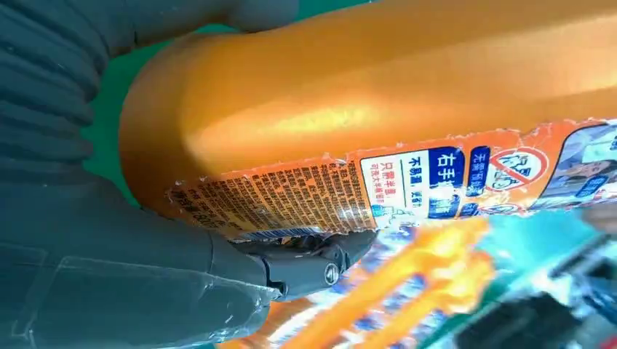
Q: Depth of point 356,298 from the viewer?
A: ~278mm
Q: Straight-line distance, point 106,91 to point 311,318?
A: ~213mm
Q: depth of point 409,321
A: ~366mm
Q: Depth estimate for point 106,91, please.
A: ~165mm
